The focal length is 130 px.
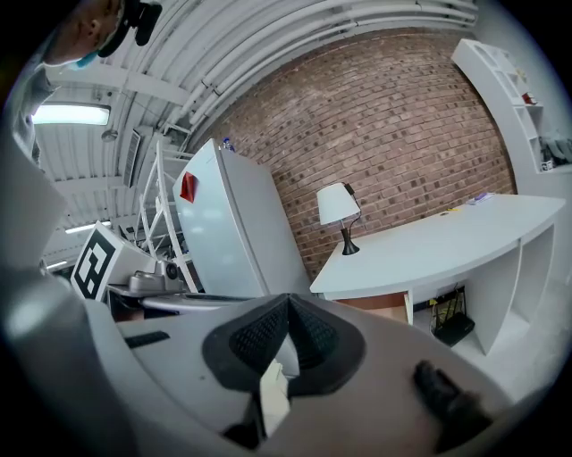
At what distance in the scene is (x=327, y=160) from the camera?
0.936 metres

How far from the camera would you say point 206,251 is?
68.1 cm

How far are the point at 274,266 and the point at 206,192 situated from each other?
0.533m

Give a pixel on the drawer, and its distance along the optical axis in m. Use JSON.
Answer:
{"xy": [379, 311], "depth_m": 0.461}

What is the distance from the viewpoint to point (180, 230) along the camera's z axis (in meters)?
1.508

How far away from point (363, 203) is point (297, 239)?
0.592 metres

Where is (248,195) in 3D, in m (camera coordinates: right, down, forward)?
(-0.222, -0.178, 0.713)

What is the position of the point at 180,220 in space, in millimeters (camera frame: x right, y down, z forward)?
(-718, -50, 764)

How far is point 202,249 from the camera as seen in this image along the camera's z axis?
0.698 meters

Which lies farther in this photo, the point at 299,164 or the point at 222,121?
the point at 222,121

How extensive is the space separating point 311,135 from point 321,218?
2.387ft

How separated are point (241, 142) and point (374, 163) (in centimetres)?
123.2

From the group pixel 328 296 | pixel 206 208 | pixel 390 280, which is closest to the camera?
pixel 390 280

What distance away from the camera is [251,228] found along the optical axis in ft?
2.155

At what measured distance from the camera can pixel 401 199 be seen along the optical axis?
2.522ft

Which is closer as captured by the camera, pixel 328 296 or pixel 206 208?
pixel 328 296

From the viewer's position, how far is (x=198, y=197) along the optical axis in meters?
0.638

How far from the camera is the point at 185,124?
1279mm
